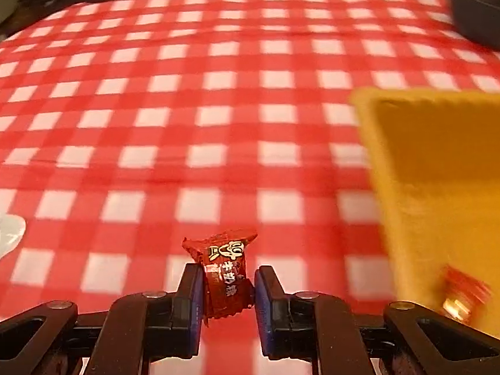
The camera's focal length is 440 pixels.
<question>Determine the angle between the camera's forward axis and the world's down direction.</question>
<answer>44°</answer>
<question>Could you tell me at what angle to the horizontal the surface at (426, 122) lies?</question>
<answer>75°</answer>
